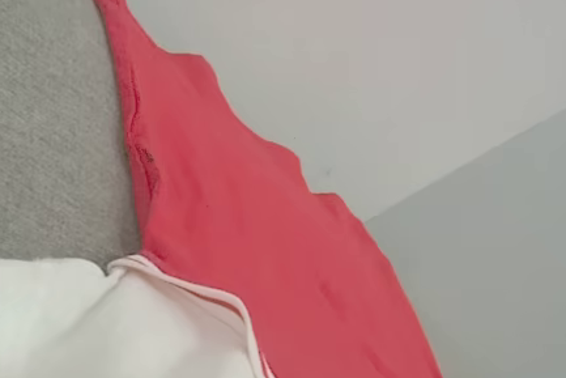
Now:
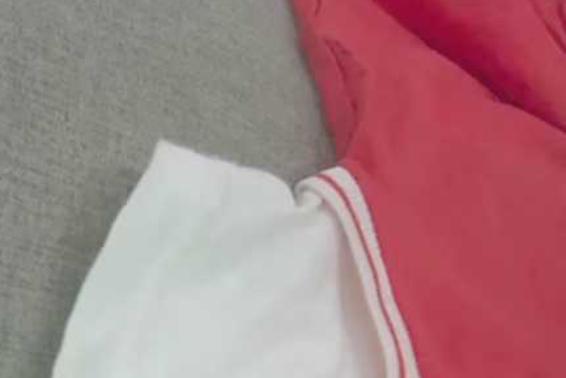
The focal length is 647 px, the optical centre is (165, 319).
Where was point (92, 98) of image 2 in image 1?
out of view
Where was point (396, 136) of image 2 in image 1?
[183, 223]
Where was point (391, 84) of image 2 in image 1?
[189, 181]
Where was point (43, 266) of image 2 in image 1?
out of view
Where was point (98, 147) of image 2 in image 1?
out of view
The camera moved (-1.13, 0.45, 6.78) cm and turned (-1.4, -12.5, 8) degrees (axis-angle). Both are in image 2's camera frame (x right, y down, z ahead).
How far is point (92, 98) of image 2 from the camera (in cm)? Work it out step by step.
Same point in image 1: out of view, so can't triangulate
Depth: about 15.0 cm
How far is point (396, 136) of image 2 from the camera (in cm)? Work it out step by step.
Same point in image 1: (183, 223)
Lens distortion: small
Corrected for the turn = (183, 223) rotated by (1.4, 12.5, -8) degrees = (312, 192)
Shift in x = 312 - 396 = -84 px
Pixels from centre = 312 - 165 = 147 px
Depth = (focal length * move right - pixels from centre * move ahead) / shift = (647 * (-1.13) - 147 * 6.78) / (-84) = (-731.11 - 996.66) / (-84) = -1727.77 / (-84) = 20.6 cm
